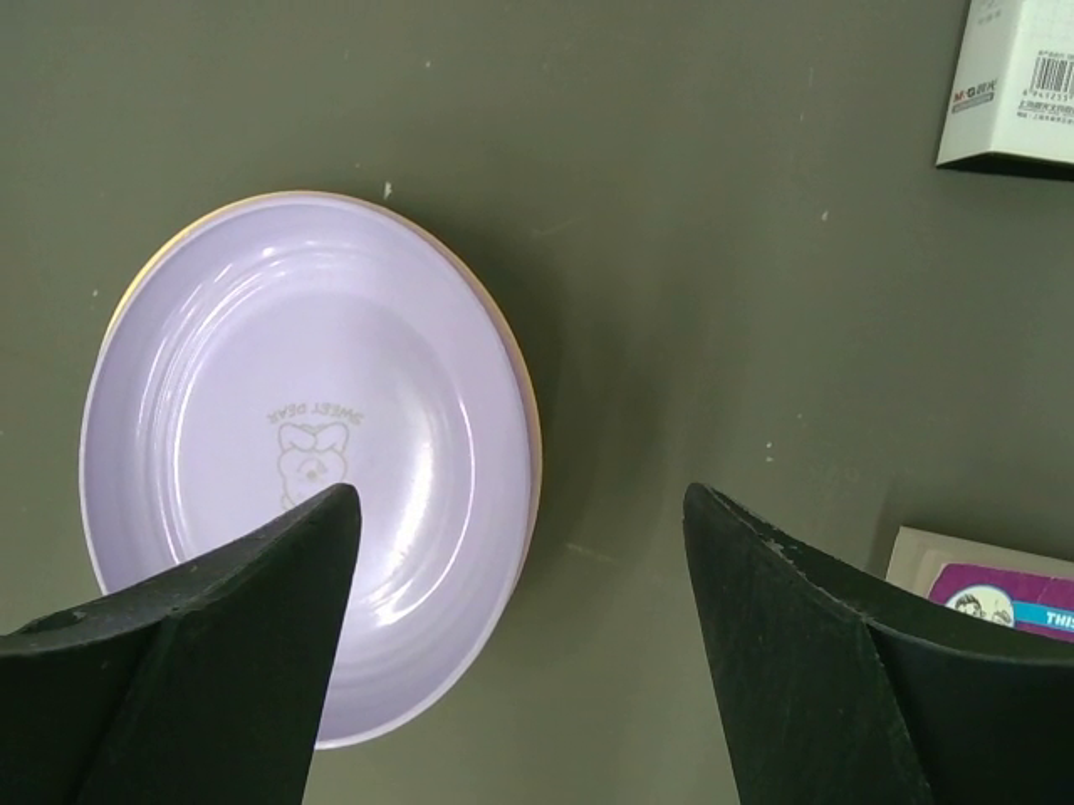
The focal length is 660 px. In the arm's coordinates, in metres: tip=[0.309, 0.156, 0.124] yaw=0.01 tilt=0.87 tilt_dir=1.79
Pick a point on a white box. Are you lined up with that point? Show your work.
White box: at (1007, 86)
Where the gripper would land if lowered vertically: (591, 454)
Gap right in the image ≈ 0.130 m
Gap up in the image ≈ 0.117 m
Image right, in the arm's axes = (cos(yaw), sin(yaw)) = (cos(0.01), sin(0.01)) = (1.000, 0.010)
Image up, in the arm's axes = (-sin(yaw), cos(yaw)) = (-0.010, 1.000)
Move = gap right × image right + gap up × image up = 0.130 × (1.000, 0.010) + 0.117 × (-0.010, 1.000) = (0.129, 0.118) m
Target = tip + move = (0.309, 0.156) + (0.129, 0.118) = (0.438, 0.274) m
Distance to move = √(0.129² + 0.118²) = 0.175 m
Lined up (within 0.02 m)? 0.175 ≥ 0.02, so no
